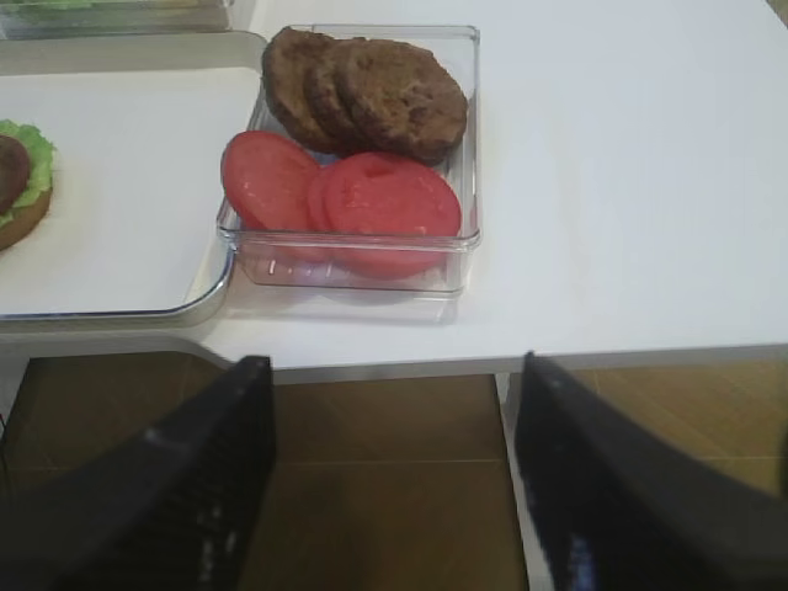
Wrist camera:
1. What's the lateral misalignment of the brown patty at [406, 104] relative to the jaws?
The TCP must translate sideways to align with the brown patty at [406, 104], by 0.8 cm right.
2. would 20 cm of forward travel leave the gripper short of the brown patty at [406, 104]
yes
